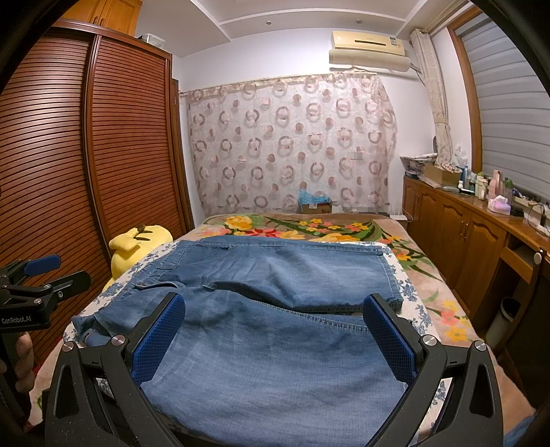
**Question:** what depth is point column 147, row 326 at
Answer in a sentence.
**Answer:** From the viewpoint of this photo, point column 147, row 326 is 8 cm away.

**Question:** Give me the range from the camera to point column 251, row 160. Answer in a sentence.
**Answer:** Measured from the camera, point column 251, row 160 is 211 cm away.

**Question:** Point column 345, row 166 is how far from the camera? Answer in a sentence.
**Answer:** From the lens, point column 345, row 166 is about 199 cm away.

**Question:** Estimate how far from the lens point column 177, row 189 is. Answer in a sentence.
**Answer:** The distance between the lens and point column 177, row 189 is 139 cm.

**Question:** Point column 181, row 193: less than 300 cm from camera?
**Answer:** Yes.

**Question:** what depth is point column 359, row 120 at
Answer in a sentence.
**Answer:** Point column 359, row 120 appears at a camera distance of 178 cm.

